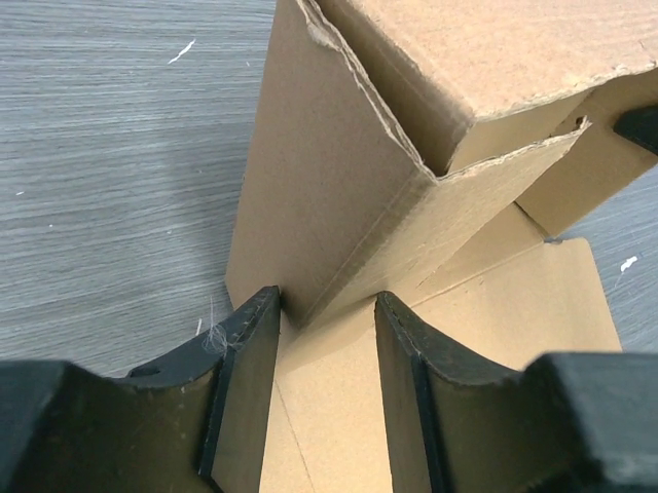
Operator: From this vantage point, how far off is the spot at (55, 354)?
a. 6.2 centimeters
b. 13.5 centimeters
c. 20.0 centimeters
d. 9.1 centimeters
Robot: c
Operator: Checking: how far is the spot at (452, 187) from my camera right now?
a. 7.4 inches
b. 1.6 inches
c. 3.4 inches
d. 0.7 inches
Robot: c
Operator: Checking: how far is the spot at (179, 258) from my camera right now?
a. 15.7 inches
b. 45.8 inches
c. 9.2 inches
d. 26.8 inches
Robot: c
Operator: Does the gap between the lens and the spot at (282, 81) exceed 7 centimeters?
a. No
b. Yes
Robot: b
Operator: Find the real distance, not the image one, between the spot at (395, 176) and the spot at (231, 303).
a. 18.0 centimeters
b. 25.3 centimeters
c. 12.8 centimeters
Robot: a
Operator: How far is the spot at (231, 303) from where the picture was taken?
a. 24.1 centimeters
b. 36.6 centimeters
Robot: a
